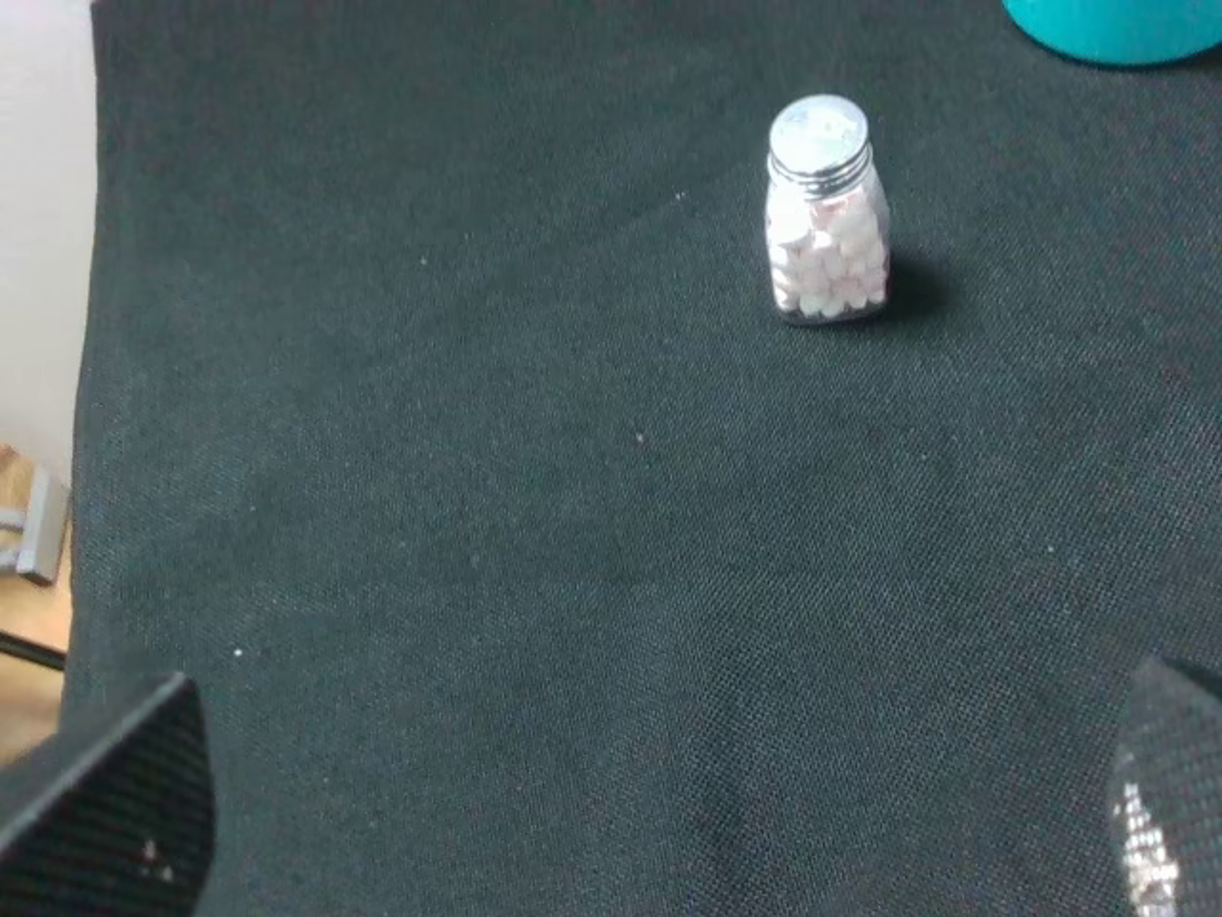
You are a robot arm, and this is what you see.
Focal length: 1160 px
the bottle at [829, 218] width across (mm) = 42
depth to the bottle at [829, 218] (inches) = 15.4
